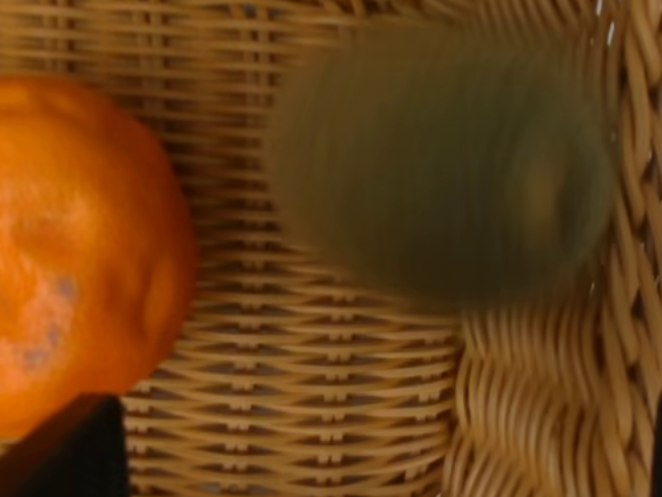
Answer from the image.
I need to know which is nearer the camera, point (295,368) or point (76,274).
point (76,274)

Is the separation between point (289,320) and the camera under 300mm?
yes

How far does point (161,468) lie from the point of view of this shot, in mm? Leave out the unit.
213

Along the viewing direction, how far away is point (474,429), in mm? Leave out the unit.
203

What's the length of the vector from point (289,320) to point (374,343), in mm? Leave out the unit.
23

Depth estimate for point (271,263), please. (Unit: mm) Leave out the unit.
206

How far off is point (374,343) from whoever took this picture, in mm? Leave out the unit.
208

